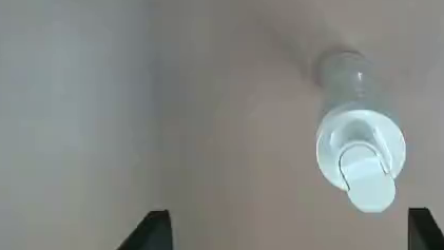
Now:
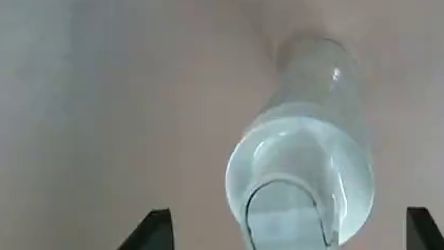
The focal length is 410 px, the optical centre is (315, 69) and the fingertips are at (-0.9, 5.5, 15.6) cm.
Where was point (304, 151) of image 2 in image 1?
[359, 129]
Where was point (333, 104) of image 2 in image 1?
[368, 100]
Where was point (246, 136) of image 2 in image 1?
[321, 131]
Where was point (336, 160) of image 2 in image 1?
[380, 132]
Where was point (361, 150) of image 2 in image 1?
[394, 123]
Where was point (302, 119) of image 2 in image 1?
[351, 113]
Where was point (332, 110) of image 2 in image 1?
[369, 103]
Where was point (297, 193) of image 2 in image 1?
[364, 150]
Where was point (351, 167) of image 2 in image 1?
[390, 133]
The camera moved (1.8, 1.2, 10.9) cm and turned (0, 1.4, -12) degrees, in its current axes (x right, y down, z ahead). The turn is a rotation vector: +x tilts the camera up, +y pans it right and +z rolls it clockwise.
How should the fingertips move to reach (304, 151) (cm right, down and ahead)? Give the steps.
Same point in image 1: (359, 129)
Lens distortion: small
Corrected for the turn = (359, 129) rotated by (0, -1.4, 12) degrees = (336, 136)
Shift in x = 336 - 304 = 32 px
Pixels from centre = 336 - 315 = 21 px
Depth = (focal length × move right - pixels from centre × move ahead) / shift = (410 × 1.8 - 21 × 10.9) / 32 = (738 - 228.9) / 32 = 509.1 / 32 = 15.9 cm
Right of the camera = (x - centre x) × depth / focal length = (304 - 315) × 15.9 / 410 = -0.4 cm
Down from the camera = (y - centre y) × depth / focal length = (151 - 69) × 15.9 / 410 = 3.2 cm
Offset = (right, down, depth) - fingertips = (-0.4, 3.2, 15.9) - (-0.9, 5.5, 15.6) = (0.5, -2.3, 0.3) cm
Between the fingers? no
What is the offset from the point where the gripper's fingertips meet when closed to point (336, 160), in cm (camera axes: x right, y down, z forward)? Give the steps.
Same point in image 1: (380, 132)
Lens distortion: small
Corrected for the turn = (380, 132) rotated by (0, -1.4, 12) degrees = (355, 143)
Shift in x = 355 - 336 = 19 px
Pixels from centre = 355 - 315 = 40 px
Depth = (focal length × move right - pixels from centre × move ahead) / shift = (410 × 1.8 - 40 × 10.9) / 19 = (738 - 436) / 19 = 302 / 19 = 15.9 cm
Right of the camera = (x - centre x) × depth / focal length = (336 - 315) × 15.9 / 410 = 0.8 cm
Down from the camera = (y - centre y) × depth / focal length = (160 - 69) × 15.9 / 410 = 3.5 cm
Offset = (right, down, depth) - fingertips = (0.8, 3.5, 15.9) - (-0.9, 5.5, 15.6) = (1.7, -2.0, 0.3) cm
Between the fingers? no
